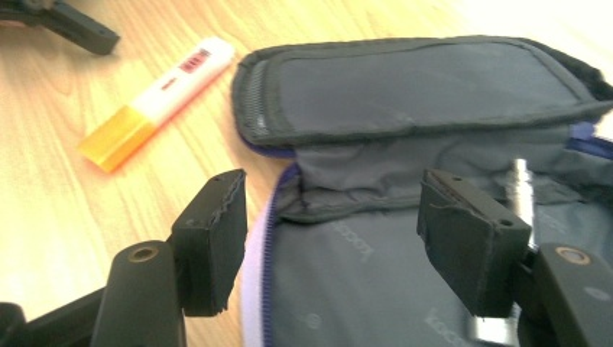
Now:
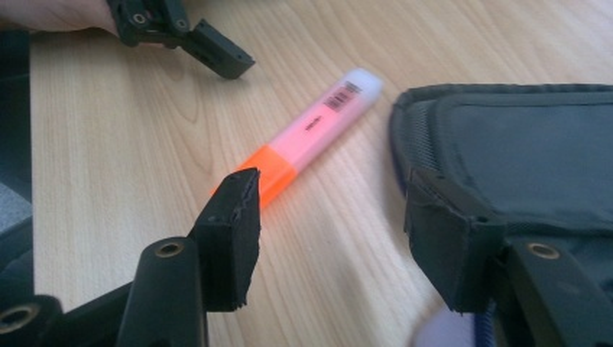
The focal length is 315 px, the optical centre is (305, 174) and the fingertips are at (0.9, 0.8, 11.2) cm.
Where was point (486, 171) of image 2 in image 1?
[296, 104]
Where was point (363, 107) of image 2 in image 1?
[217, 69]
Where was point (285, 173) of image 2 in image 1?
[143, 126]
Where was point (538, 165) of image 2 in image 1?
[337, 97]
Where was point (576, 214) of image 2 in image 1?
[351, 127]
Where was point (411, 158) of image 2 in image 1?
[243, 103]
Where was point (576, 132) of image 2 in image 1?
[373, 72]
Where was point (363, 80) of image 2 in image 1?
[214, 46]
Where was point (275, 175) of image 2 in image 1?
[134, 128]
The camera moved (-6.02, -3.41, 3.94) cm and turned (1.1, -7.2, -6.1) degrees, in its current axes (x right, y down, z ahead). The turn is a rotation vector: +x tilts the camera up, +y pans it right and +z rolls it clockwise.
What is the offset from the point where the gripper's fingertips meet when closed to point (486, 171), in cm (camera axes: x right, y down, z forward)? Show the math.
Match in image 1: (296, 104)
Lens distortion: small
Corrected for the turn = (296, 104) rotated by (-1.1, 7.2, 6.1) degrees = (343, 111)
Shift in x = 343 − 486 = -143 px
Pixels from centre = 343 − 305 = 38 px
Depth = (focal length × move right − pixels from centre × move ahead) / shift = (315 × (-6.02) − 38 × 3.94) / (-143) = (-1896.3 − 149.72) / (-143) = -2046.02 / (-143) = 14.3 cm
Right of the camera = (x − centre x) × depth / focal length = (486 − 305) × 14.3 / 315 = 8.2 cm
Down from the camera = (y − centre y) × depth / focal length = (171 − 174) × 14.3 / 315 = -0.1 cm
Offset = (right, down, depth) − fingertips = (8.2, -0.1, 14.3) − (0.9, 0.8, 11.2) = (7.3, -0.9, 3.1) cm
Between the fingers? no
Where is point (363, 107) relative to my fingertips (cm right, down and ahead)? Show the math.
Match in image 1: (217, 69)
Lens distortion: small
Corrected for the turn = (217, 69) rotated by (-1.1, 7.2, 6.1) degrees = (270, 72)
Shift in x = 270 − 363 = -93 px
Pixels from centre = 270 − 305 = -35 px
Depth = (focal length × move right − pixels from centre × move ahead) / shift = (315 × (-6.02) − (-35) × 3.94) / (-93) = (-1896.3 − (-137.9)) / (-93) = -1758.4 / (-93) = 18.9 cm
Right of the camera = (x − centre x) × depth / focal length = (363 − 305) × 18.9 / 315 = 3.5 cm
Down from the camera = (y − centre y) × depth / focal length = (107 − 174) × 18.9 / 315 = -4.0 cm
Offset = (right, down, depth) − fingertips = (3.5, -4.0, 18.9) − (0.9, 0.8, 11.2) = (2.6, -4.8, 7.7) cm
Between the fingers? no
